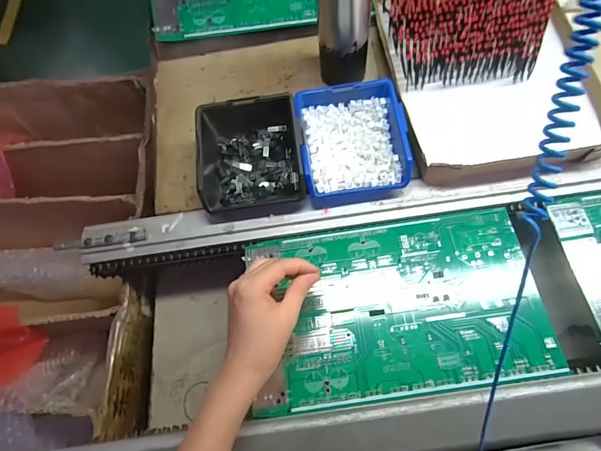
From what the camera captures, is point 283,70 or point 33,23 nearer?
point 283,70

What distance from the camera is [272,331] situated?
1.081 ft

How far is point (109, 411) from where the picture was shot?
1.490 feet

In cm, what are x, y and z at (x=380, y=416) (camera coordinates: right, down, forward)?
(7.4, 17.7, 35.3)

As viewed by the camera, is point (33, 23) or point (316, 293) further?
point (33, 23)

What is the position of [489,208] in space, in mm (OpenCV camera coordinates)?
(220, -20, 434)

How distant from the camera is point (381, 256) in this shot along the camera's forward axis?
429 mm

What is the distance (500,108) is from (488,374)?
0.324 m

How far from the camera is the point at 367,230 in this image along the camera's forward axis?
446 mm

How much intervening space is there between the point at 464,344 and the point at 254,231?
257mm

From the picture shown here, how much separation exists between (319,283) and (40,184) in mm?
467

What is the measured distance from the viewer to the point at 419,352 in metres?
0.379

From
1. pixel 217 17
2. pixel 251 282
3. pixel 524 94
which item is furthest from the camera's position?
pixel 217 17

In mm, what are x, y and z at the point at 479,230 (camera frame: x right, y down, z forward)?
(205, 5, 428)

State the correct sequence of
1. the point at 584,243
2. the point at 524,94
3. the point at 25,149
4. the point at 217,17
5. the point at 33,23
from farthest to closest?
the point at 33,23 > the point at 25,149 > the point at 217,17 > the point at 524,94 > the point at 584,243

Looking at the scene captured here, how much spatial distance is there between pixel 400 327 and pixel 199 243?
24.8cm

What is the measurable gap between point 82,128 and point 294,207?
20.21 inches

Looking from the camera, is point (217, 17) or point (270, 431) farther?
point (217, 17)

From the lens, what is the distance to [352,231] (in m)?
0.448

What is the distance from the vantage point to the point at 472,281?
40.4 centimetres

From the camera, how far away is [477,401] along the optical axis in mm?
348

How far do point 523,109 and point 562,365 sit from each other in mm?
304

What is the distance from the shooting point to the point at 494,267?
16.03 inches
